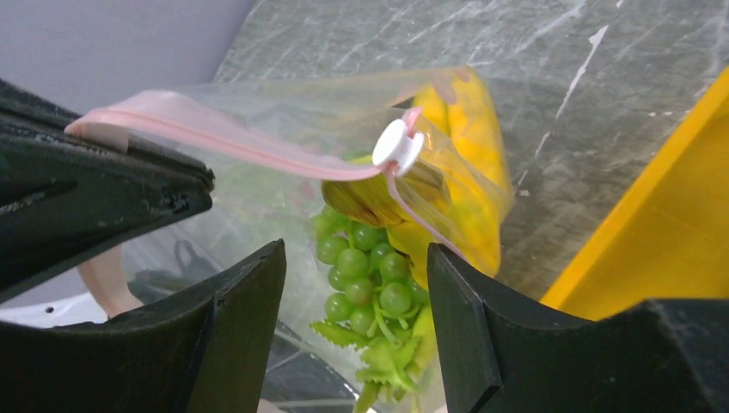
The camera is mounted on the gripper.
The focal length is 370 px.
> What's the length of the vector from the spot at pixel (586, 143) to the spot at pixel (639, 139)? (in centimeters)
Somewhere around 4 cm.
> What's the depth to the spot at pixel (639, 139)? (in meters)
0.32 m from the camera.
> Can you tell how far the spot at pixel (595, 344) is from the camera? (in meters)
I'd say 0.04 m.
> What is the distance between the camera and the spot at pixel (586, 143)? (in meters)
About 0.33 m.
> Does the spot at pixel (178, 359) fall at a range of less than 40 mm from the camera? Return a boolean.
False
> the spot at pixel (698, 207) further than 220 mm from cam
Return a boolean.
True
